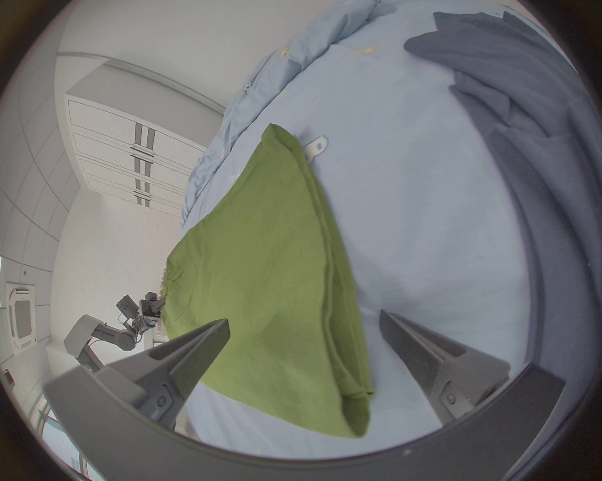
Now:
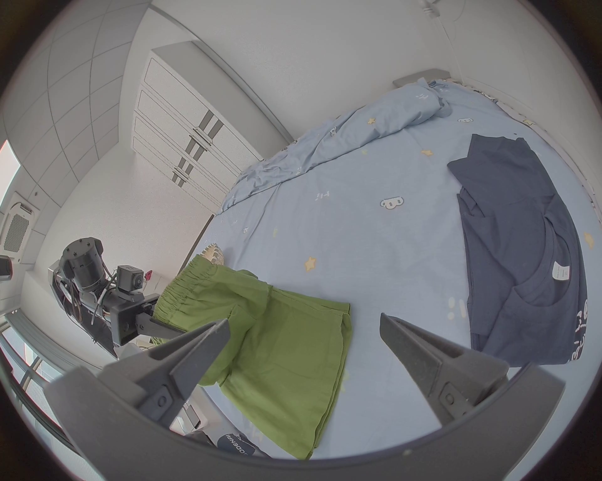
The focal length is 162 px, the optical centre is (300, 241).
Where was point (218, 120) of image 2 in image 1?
[149, 129]
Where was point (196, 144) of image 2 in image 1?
[140, 161]
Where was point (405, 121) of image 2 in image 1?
[329, 34]
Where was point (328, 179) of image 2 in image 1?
[243, 151]
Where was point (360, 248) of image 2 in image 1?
hidden
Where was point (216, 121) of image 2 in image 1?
[148, 131]
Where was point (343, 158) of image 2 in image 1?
[261, 115]
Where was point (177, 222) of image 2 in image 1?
[160, 242]
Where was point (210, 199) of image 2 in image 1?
[180, 208]
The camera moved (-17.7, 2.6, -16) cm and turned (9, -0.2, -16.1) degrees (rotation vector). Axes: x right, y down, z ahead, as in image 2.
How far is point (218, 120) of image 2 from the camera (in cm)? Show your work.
Match in image 1: (149, 129)
Lens distortion: too large to triangulate
Depth ≈ 107.6 cm
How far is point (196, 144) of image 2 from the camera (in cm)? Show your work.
Match in image 1: (140, 161)
Lens distortion: too large to triangulate
Depth ≈ 131.6 cm
